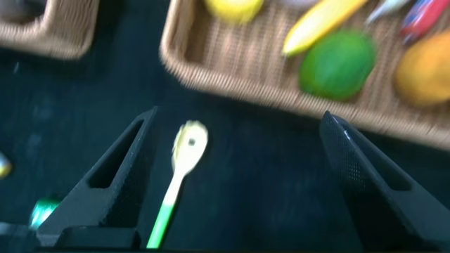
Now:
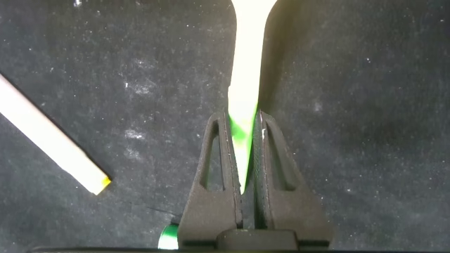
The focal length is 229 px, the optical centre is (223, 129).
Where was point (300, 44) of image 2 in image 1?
[123, 99]
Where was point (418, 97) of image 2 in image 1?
[173, 125]
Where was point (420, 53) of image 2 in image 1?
[170, 107]
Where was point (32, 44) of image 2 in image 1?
out of view
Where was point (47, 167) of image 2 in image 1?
out of view
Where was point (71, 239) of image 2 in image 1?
out of view
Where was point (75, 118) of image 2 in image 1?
out of view
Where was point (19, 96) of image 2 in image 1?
out of view
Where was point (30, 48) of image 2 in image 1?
out of view
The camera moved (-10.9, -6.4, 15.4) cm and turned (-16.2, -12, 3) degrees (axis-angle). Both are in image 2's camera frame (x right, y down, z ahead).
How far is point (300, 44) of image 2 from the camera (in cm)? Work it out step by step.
In image 1: (123, 99)
Lens distortion: small
Without the rotation = (123, 99) rotated by (16.2, 12, -3) degrees = (168, 37)
Parallax in x = 168 - 300 = -132 px
Pixels from centre = 168 - 223 = -55 px
Depth = (focal length * move right - pixels from centre * move ahead) / parallax = (229 * (-10.9) - (-55) * 15.4) / (-132) = (-2496.1 - (-847)) / (-132) = -1649.1 / (-132) = 12.5 cm
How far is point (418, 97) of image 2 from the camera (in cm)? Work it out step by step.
In image 1: (173, 125)
Lens distortion: small
Without the rotation = (173, 125) rotated by (16.2, 12, -3) degrees = (219, 60)
Parallax in x = 219 - 418 = -199 px
Pixels from centre = 219 - 223 = -4 px
Depth = (focal length * move right - pixels from centre * move ahead) / parallax = (229 * (-10.9) - (-4) * 15.4) / (-199) = (-2496.1 - (-61.6)) / (-199) = -2434.5 / (-199) = 12.2 cm
